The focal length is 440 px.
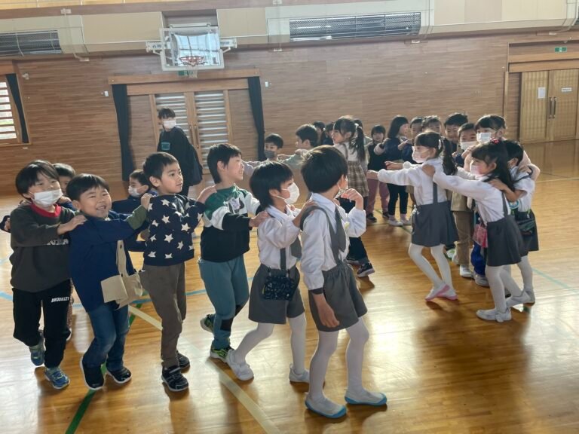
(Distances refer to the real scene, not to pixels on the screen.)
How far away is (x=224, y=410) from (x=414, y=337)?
4.43 feet

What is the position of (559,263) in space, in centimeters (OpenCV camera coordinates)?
(246, 42, 402)

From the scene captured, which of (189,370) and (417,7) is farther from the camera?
(417,7)

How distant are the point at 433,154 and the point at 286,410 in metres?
2.00

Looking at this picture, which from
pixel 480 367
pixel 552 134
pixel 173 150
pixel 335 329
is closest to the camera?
pixel 335 329

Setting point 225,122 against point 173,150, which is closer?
point 173,150

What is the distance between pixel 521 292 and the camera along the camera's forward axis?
10.5ft

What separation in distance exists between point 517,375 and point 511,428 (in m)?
0.47

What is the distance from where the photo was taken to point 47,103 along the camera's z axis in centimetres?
1059

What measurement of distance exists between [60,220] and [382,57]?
1043cm

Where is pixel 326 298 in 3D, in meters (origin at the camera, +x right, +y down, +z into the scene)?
(0.17, 0.38, 2.04)

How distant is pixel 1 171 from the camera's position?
10734 millimetres

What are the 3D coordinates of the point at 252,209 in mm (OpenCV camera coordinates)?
(-213, -42, 2570)

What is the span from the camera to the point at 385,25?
10.4 m

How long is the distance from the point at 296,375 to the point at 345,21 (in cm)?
972

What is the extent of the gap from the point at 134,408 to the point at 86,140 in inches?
391

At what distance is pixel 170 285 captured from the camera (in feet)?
7.79

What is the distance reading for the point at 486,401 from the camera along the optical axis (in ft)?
7.37

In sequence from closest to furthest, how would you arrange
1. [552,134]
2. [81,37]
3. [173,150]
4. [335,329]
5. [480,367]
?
[335,329] < [480,367] < [173,150] < [81,37] < [552,134]

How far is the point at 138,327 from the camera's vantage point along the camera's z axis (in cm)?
333

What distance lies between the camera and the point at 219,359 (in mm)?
2807

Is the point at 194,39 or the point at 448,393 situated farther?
the point at 194,39

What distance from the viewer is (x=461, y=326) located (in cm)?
303
